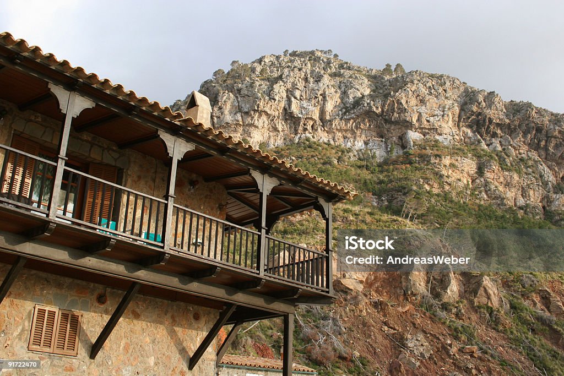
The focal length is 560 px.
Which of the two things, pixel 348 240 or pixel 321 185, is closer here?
pixel 321 185

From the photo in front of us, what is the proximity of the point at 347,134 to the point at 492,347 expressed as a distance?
35.8 m

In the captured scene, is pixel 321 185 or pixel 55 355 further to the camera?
pixel 321 185

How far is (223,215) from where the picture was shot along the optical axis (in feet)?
42.0

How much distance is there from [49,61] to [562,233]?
46.3 metres

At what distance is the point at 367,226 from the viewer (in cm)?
4081

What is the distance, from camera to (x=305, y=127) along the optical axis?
6166cm

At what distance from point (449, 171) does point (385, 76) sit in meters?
22.8

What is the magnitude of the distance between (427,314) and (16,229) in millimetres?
26557

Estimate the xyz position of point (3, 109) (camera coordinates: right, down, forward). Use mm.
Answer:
(-4553, -1276, 9211)

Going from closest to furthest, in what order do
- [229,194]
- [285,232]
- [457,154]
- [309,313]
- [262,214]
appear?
[262,214] < [229,194] < [309,313] < [285,232] < [457,154]

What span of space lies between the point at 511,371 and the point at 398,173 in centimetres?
2676

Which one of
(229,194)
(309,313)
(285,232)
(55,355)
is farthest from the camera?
(285,232)

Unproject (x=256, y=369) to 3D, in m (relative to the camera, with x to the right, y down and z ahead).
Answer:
(-0.77, 5.59, 17.36)

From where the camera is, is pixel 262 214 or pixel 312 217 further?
pixel 312 217

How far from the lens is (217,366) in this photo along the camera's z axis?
53.0 ft

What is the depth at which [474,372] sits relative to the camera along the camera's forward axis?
89.1ft

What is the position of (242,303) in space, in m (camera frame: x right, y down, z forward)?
(-0.77, 2.27, 11.05)

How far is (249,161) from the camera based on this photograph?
11172 millimetres

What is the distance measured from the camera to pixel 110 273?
893 centimetres

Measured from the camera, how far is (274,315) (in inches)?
477

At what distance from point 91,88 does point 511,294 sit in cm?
3161

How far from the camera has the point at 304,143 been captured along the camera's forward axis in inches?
2327
